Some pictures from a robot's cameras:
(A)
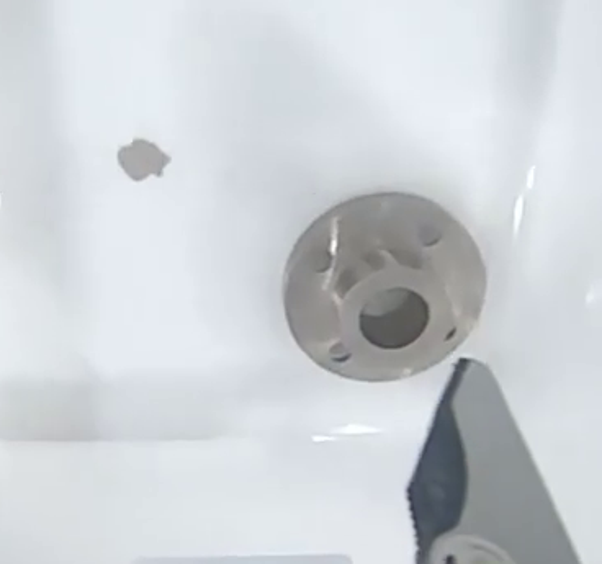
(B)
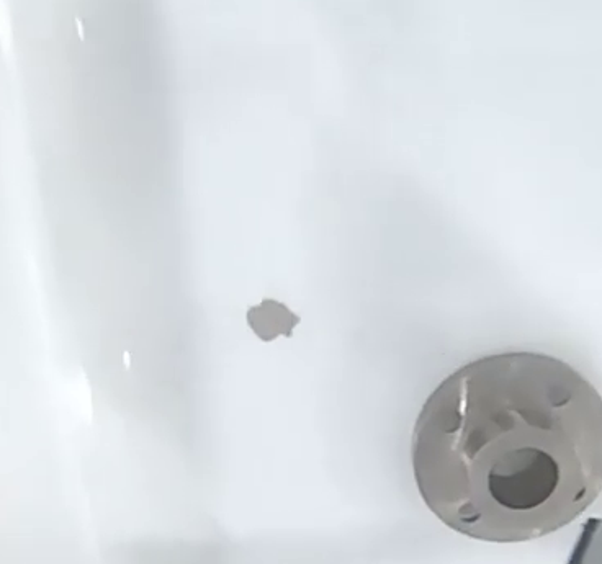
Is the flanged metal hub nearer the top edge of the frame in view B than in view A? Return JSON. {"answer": "no"}
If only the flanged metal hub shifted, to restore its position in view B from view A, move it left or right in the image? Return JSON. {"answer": "right"}
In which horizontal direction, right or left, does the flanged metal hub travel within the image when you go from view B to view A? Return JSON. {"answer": "left"}
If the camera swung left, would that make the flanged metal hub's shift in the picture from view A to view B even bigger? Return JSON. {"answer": "yes"}
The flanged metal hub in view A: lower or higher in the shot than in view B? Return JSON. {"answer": "higher"}
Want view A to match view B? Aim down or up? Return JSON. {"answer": "up"}
